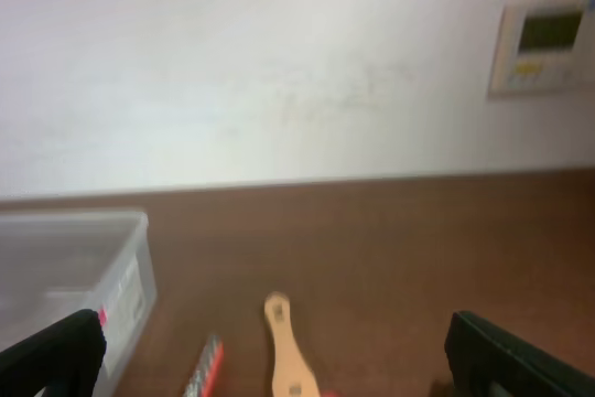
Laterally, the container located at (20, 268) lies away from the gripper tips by 275 mm left.
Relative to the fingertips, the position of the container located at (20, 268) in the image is higher.
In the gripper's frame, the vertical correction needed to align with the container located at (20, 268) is 158 mm down.
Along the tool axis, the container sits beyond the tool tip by 243 mm.
